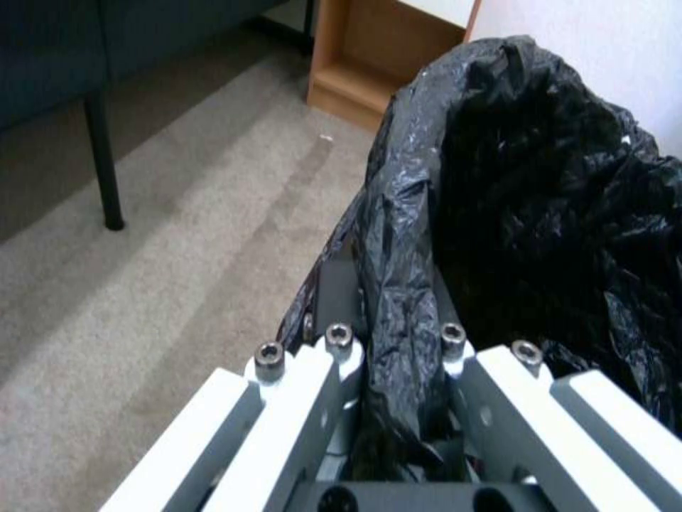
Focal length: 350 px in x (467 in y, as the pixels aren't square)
| depth to point (613, 122) (inches) | 7 |
| larger camera distance point (311, 94) or point (39, 216) | point (311, 94) |
| point (8, 144) camera range (inches) | 25 |
| point (165, 103) range from camera (inches) | 34 |
| farther from lens, point (166, 486) or point (176, 176) | point (176, 176) |
| distance between point (166, 486) and point (8, 144) (inches) | 33 |
